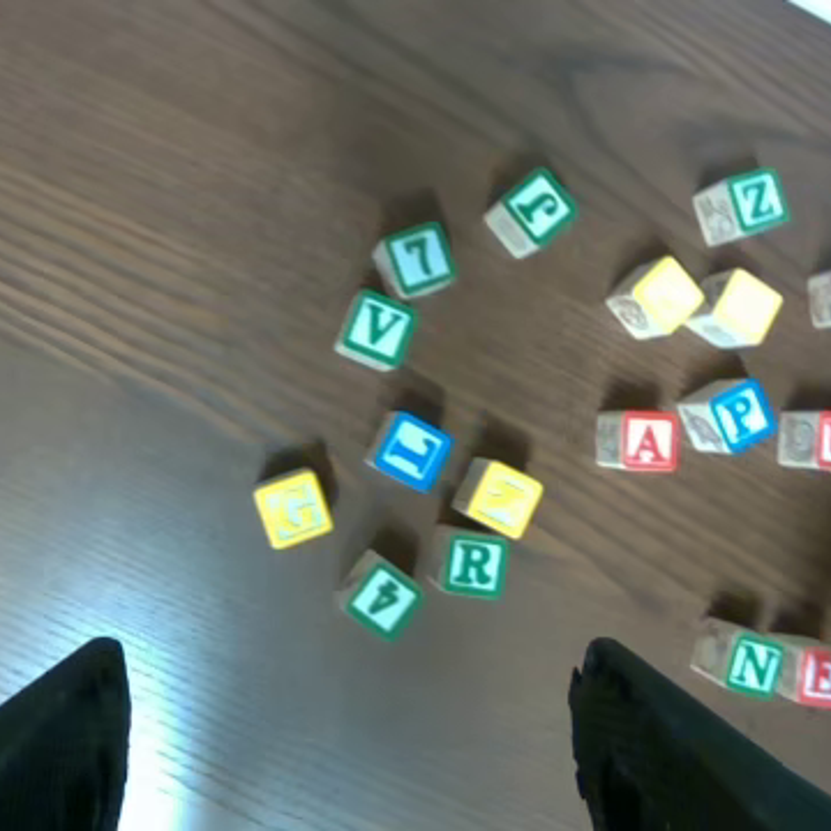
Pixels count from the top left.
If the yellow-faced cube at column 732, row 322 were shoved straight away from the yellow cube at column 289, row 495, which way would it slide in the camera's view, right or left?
right
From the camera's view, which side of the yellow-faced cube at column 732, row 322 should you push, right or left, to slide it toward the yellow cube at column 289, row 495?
right
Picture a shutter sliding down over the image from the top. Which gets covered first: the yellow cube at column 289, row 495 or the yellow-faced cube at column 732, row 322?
the yellow-faced cube
